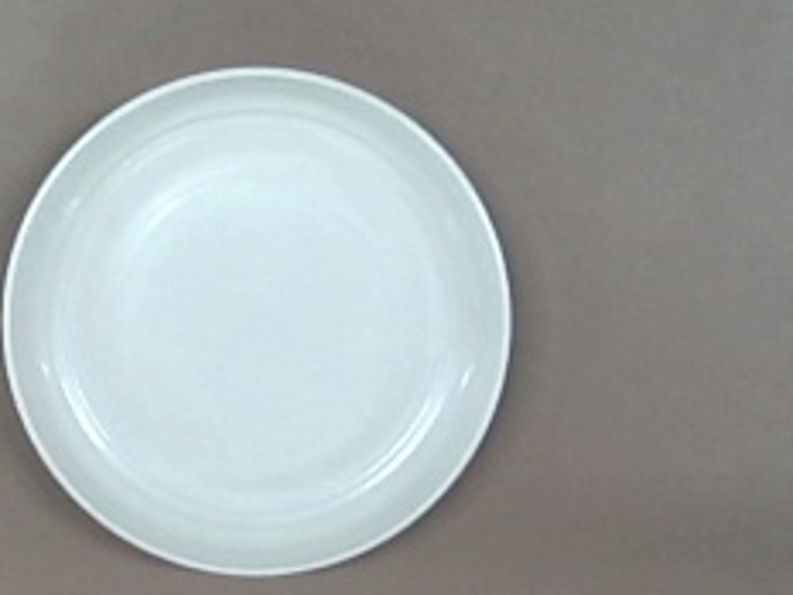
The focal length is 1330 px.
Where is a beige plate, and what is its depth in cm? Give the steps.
Location: (261, 323)
Edges: (1, 323), (511, 323)
Apparent size = 511 - 1 = 510 px
Physical size ≈ 20.0 cm
Depth = focal length × physical size / apparent size = 1330 × 20.0 / 510 = 52.2 cm
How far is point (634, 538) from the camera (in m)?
0.56
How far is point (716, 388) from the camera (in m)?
0.55
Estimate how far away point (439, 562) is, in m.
0.56
